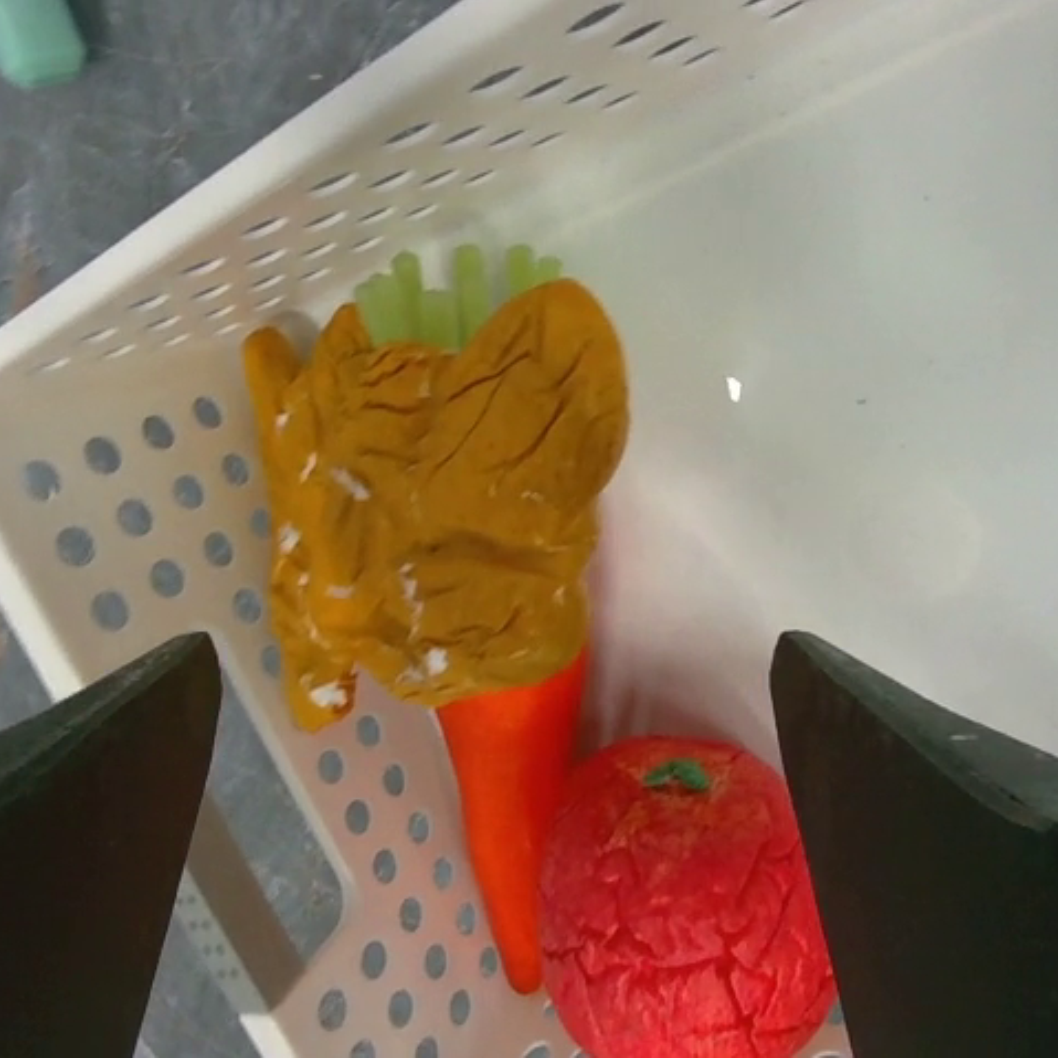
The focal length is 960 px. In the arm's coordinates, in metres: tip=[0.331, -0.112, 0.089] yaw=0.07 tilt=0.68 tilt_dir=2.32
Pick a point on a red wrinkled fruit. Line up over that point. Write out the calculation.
Red wrinkled fruit: pixel (683, 935)
Where the gripper would land: (514, 631)
Gap right in the image ~ 0.029 m
Gap up in the image ~ -0.061 m
Image right, in the arm's axes = (cos(yaw), sin(yaw)) = (cos(0.07), sin(0.07)) = (0.998, 0.070)
Image up, in the arm's axes = (-sin(yaw), cos(yaw)) = (-0.070, 0.998)
Move = gap right * image right + gap up * image up = 0.029 * (0.998, 0.070) + (-0.061) * (-0.070, 0.998) = (0.033, -0.059) m
New position = tip + move = (0.331, -0.112) + (0.033, -0.059) = (0.364, -0.171) m
Length of the move = sqrt(0.033**2 + (-0.059)**2) = 0.068 m
Already lined up (within 0.02 m)? 0.068 >= 0.02, so no
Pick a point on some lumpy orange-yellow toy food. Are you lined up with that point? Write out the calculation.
Lumpy orange-yellow toy food: pixel (442, 451)
Where the gripper would land: (514, 631)
Gap right in the image ~ -0.016 m
Gap up in the image ~ 0.026 m
Image right, in the arm's axes = (cos(yaw), sin(yaw)) = (cos(0.07), sin(0.07)) = (0.998, 0.070)
Image up, in the arm's axes = (-sin(yaw), cos(yaw)) = (-0.070, 0.998)
Move = gap right * image right + gap up * image up = -0.016 * (0.998, 0.070) + 0.026 * (-0.070, 0.998) = (-0.018, 0.025) m
New position = tip + move = (0.331, -0.112) + (-0.018, 0.025) = (0.313, -0.087) m
Length of the move = sqrt((-0.018)**2 + 0.025**2) = 0.031 m
Lined up (within 0.02 m)? 0.031 >= 0.02, so no
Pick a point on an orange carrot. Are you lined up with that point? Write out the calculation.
Orange carrot: pixel (509, 727)
Where the gripper would land: (514, 631)
Gap right in the image ~ -0.020 m
Gap up in the image ~ -0.046 m
Image right, in the arm's axes = (cos(yaw), sin(yaw)) = (cos(0.07), sin(0.07)) = (0.998, 0.070)
Image up, in the arm's axes = (-sin(yaw), cos(yaw)) = (-0.070, 0.998)
Move = gap right * image right + gap up * image up = -0.020 * (0.998, 0.070) + (-0.046) * (-0.070, 0.998) = (-0.017, -0.047) m
New position = tip + move = (0.331, -0.112) + (-0.017, -0.047) = (0.314, -0.159) m
Length of the move = sqrt((-0.017)**2 + (-0.047)**2) = 0.050 m
Lined up (within 0.02 m)? 0.050 >= 0.02, so no
